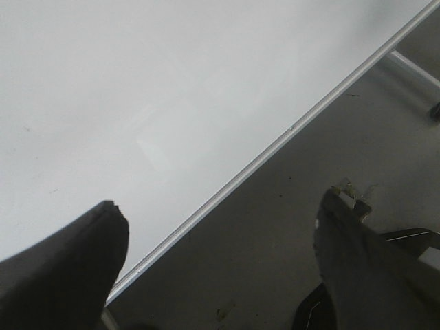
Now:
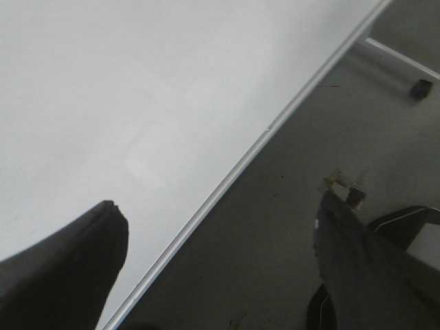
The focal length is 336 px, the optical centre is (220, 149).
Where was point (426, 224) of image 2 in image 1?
[430, 248]
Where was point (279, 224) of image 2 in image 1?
[280, 226]
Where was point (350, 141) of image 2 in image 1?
[364, 153]
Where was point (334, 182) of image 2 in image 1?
[342, 192]
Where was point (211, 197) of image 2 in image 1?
[222, 190]
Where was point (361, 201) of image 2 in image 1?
[366, 215]
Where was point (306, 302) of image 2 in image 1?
[297, 307]
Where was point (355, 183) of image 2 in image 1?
[362, 195]
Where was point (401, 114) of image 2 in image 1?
[420, 133]
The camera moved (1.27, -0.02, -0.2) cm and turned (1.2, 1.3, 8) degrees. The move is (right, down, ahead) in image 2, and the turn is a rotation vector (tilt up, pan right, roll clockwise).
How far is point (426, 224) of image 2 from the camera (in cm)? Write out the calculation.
Same point in image 1: (430, 248)
Lens distortion: small
With the camera's turn undone = (430, 248) rotated by (-1.2, -1.3, -8) degrees = (433, 225)
Parallax in x = 433 - 426 = 7 px, too small to triangulate
Depth by eye ≈ 81.9 cm
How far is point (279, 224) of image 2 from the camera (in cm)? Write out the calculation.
Same point in image 1: (280, 226)
Lens distortion: small
With the camera's turn undone = (280, 226) rotated by (-1.2, -1.3, -8) degrees = (283, 224)
Parallax in x = 283 - 279 = 4 px, too small to triangulate
Depth by eye ≈ 109.1 cm
